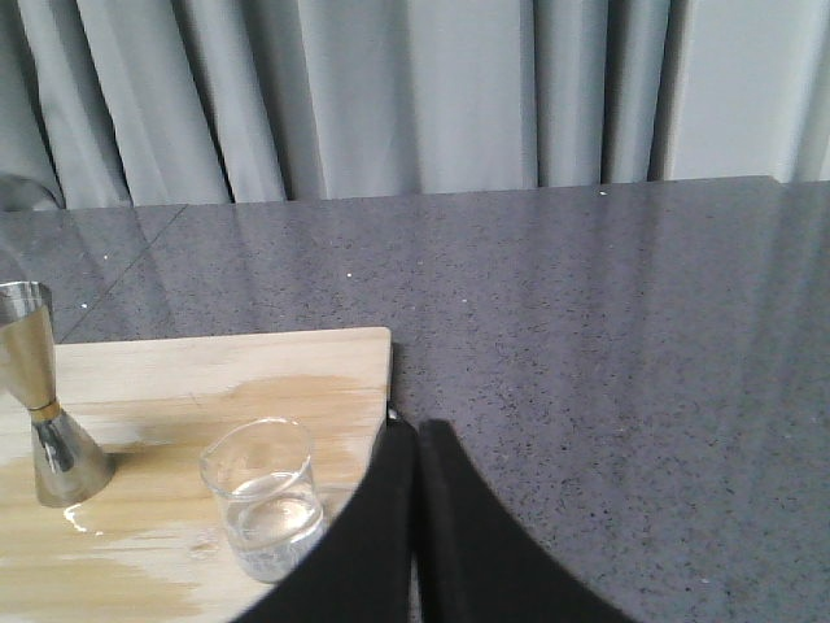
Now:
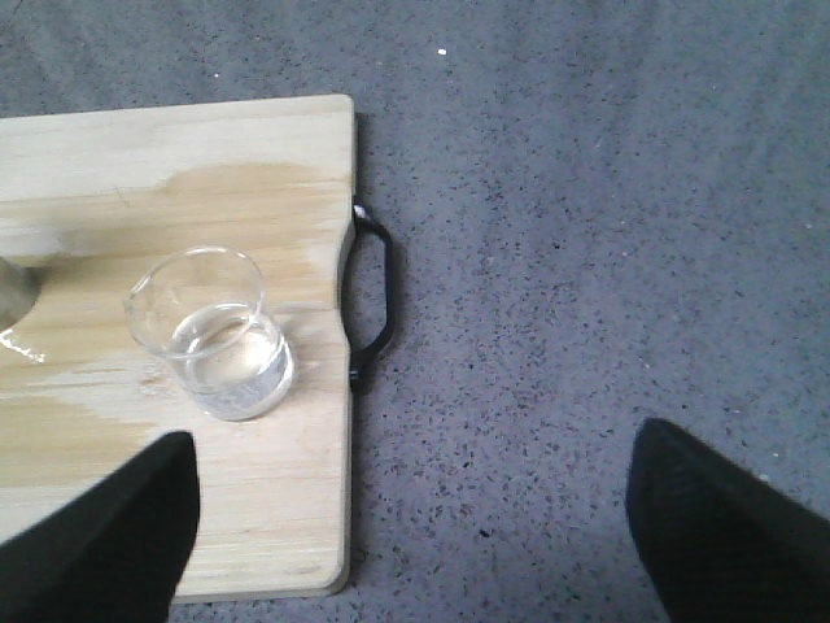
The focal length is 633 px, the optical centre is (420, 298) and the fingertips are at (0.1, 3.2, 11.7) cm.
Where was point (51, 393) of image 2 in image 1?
[111, 556]
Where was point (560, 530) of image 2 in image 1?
out of view
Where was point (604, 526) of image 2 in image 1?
out of view
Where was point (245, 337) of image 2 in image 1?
[290, 504]
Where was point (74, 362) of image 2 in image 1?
[136, 530]
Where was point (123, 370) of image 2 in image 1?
[178, 537]
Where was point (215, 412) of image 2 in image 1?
[255, 571]
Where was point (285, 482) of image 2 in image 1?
out of view
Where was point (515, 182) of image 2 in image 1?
[526, 396]
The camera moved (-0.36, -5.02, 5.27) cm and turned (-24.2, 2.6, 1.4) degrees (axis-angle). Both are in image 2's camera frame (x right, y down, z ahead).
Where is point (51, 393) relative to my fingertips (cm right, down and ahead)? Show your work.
Match in image 1: (111, 556)
Lens distortion: small
With the camera's turn undone = (111, 556) rotated by (24.2, -2.6, -1.4) degrees = (103, 285)
Shift in y = 285 − 393 = -108 px
Pixels from centre = 285 − 298 = -13 px
Depth = (focal length × move down − pixels from centre × move ahead) ÷ shift = (633 × (-5.02) − (-13) × 5.27) ÷ (-108) = (-3177.66 − (-68.51)) ÷ (-108) = -3109.15 ÷ (-108) = 28.8 cm
Right of the camera ≈ -16.6 cm
Down from the camera ≈ 4.3 cm
From the fingertips = (right, down, depth) − fingertips = (-16.6, 4.3, 28.8) − (0.1, 3.2, 11.7) = (-16.7, 1.1, 17.1) cm
Between the fingers? no
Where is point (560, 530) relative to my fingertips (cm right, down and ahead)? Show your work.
Match in image 1: out of view, so can't triangulate
Depth ≈ 25.0 cm
Right of the camera = (x − centre x) × depth ÷ focal length = (560 − 420) × 25.0 ÷ 633 = 5.5 cm
Down from the camera = (y − centre y) × depth ÷ focal length = (530 − 298) × 25.0 ÷ 633 = 9.2 cm
From the fingertips = (right, down, depth) − fingertips = (5.5, 9.2, 25.0) − (0.1, 3.2, 11.7) = (5.4, 6.0, 13.3) cm
Between the fingers? no
